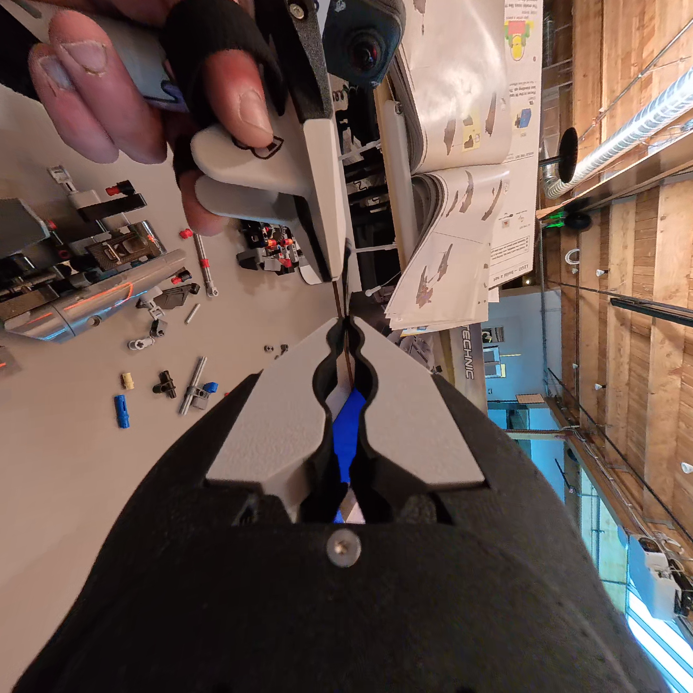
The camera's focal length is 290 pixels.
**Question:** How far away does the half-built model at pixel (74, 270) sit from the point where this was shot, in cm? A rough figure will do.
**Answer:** Roughly 18 centimetres.

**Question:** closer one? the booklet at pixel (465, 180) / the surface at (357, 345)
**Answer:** The surface at (357, 345).

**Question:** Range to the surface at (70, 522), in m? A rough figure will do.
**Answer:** Roughly 0.18 metres.

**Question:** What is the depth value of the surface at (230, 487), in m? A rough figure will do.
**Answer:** Roughly 0.06 metres.

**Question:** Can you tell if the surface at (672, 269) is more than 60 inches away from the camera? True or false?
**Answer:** True.

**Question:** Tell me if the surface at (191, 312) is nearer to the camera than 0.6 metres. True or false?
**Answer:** True.

